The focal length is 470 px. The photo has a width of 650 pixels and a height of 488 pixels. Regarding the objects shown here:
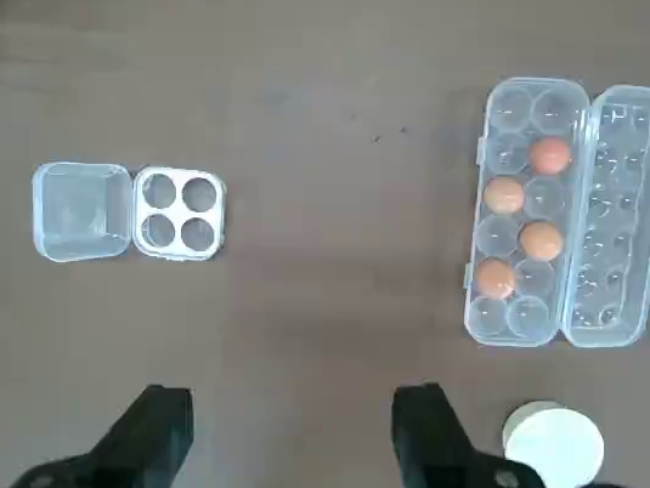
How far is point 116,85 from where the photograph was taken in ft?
1.818

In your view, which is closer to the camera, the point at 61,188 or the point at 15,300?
the point at 61,188

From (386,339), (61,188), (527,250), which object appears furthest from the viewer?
(386,339)

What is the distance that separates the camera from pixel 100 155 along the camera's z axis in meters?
0.567

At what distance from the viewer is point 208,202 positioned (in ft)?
1.858

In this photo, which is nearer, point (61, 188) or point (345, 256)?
point (61, 188)

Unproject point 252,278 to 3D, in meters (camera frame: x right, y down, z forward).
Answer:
(-0.091, 0.043, 0.585)

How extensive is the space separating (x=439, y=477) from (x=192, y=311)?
535mm

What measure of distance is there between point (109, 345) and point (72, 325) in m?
0.054

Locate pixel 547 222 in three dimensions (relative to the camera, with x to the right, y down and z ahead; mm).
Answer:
(255, -24, 537)

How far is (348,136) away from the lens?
0.556 m

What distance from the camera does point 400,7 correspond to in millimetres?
532

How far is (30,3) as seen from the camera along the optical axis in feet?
1.780

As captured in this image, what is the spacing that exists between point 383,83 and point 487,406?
42.6 centimetres

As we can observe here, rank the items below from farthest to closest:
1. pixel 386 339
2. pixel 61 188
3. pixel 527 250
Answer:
pixel 386 339 → pixel 527 250 → pixel 61 188

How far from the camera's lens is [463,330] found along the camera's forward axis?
58.9cm

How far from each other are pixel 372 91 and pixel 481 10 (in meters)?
0.152

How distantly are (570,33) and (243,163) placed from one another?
0.405m

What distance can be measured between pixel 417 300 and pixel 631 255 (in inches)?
10.30

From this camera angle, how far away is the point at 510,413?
1.984 ft

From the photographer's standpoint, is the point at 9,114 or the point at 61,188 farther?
the point at 9,114

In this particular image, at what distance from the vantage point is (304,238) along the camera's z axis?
0.576 m

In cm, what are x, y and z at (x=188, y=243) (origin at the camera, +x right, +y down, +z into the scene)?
(-16.2, -0.1, 55.9)
